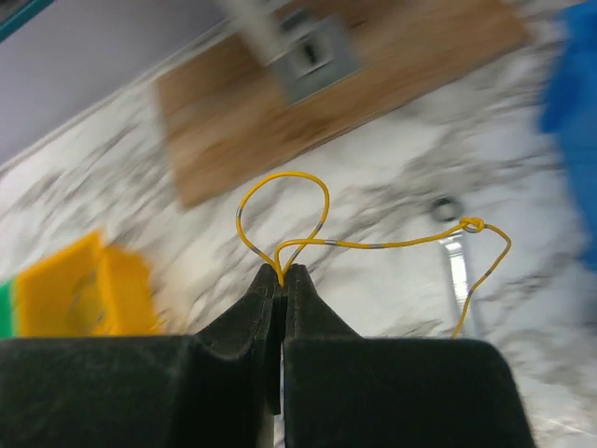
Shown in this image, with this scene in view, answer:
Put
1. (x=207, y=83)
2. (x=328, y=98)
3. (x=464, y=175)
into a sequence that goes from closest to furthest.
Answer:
(x=464, y=175) → (x=328, y=98) → (x=207, y=83)

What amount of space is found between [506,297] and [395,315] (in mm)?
100

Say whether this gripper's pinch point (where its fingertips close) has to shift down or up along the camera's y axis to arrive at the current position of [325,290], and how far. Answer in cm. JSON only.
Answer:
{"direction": "down", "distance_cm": 4.7}

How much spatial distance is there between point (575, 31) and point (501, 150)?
12.0cm

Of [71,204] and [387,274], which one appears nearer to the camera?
[387,274]

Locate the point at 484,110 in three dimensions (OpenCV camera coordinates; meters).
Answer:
(0.193, -0.121, 0.381)

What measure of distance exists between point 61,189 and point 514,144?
1.967 feet

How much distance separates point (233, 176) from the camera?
0.44 metres

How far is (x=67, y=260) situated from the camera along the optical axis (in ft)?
1.33

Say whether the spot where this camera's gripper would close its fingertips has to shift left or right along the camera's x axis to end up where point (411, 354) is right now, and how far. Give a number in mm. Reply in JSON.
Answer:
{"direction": "right", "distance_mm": 16}

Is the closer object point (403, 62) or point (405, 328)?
point (405, 328)

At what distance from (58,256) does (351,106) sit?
364mm

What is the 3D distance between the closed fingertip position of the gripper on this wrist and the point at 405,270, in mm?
236

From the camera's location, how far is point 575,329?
0.30 meters

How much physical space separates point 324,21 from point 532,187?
31.8cm

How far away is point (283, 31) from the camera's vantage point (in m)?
0.39

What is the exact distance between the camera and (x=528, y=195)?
344 mm

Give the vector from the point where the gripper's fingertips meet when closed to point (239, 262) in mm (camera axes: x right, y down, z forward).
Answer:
(-64, 22, 266)

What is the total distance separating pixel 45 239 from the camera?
52.0 cm

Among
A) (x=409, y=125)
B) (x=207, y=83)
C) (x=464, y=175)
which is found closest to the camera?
(x=464, y=175)

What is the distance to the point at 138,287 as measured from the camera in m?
0.41

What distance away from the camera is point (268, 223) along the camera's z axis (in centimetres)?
41.9

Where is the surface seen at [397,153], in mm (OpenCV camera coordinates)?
(105, -78, 396)

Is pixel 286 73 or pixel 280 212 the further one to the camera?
pixel 286 73

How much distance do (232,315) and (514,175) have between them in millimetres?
351

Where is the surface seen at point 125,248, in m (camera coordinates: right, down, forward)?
(-0.227, 0.029, 0.471)

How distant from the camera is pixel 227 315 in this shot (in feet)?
0.30
